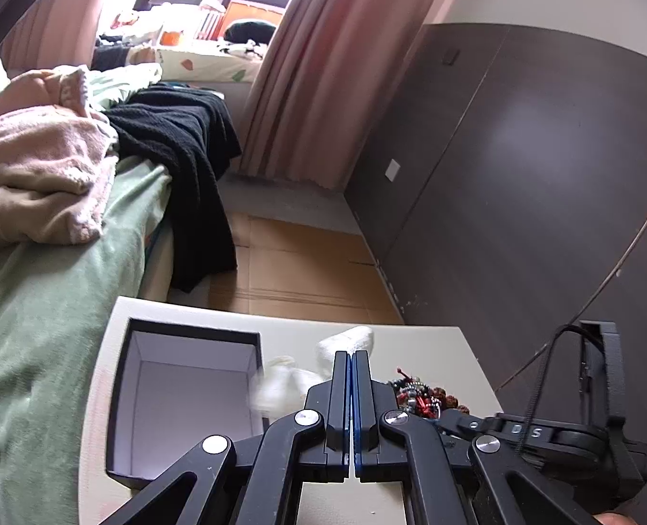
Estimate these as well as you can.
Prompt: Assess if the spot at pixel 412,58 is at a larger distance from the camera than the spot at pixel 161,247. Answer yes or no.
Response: Yes.

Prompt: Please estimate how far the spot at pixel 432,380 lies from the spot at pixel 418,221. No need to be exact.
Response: 84 cm.

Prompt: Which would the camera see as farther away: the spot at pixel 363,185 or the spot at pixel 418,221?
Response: The spot at pixel 363,185.

